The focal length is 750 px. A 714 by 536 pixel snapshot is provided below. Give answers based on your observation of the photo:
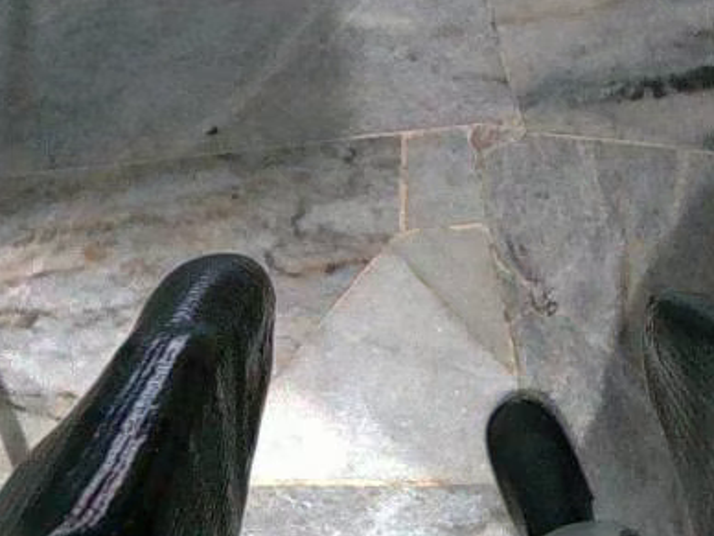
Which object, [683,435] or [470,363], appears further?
[470,363]

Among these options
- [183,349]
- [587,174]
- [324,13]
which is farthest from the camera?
[324,13]

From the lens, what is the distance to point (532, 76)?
66.9 cm

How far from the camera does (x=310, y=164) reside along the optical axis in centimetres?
71.4

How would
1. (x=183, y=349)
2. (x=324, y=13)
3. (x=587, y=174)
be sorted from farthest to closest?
1. (x=324, y=13)
2. (x=587, y=174)
3. (x=183, y=349)

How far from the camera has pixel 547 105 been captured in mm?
663

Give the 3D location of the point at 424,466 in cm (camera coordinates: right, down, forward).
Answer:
(5.9, 17.4, 66.0)

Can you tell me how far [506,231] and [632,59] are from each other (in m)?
0.188

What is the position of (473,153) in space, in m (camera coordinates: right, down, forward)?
(0.105, -0.102, 0.674)

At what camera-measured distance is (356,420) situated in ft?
2.234

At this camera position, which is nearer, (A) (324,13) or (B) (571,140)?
(B) (571,140)

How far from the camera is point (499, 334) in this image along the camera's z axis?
2.144 feet

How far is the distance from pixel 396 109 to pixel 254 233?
177mm

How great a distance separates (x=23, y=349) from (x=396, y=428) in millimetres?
388

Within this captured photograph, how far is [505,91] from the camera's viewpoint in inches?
26.51

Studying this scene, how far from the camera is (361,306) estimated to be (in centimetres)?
68.9

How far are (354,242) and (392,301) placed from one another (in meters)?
0.065

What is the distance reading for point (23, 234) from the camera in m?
0.787

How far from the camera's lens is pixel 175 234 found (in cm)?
74.7

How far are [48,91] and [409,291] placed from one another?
432 millimetres

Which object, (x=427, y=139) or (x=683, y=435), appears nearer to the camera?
(x=683, y=435)

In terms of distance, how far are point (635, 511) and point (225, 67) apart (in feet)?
1.815

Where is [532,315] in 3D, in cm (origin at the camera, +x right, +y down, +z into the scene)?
(15.3, 4.2, 64.8)
